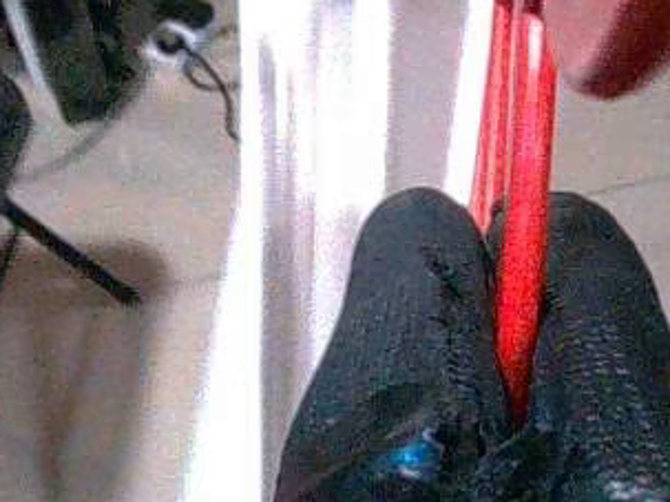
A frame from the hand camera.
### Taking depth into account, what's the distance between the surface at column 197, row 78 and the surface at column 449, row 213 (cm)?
130.1 cm.

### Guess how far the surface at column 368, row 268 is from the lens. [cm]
7.8 cm.

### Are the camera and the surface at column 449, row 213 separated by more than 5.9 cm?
Yes.

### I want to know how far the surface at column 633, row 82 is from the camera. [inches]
2.4 in.

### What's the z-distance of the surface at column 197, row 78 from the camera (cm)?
134.2 cm.

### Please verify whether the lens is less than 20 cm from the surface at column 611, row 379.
Yes.

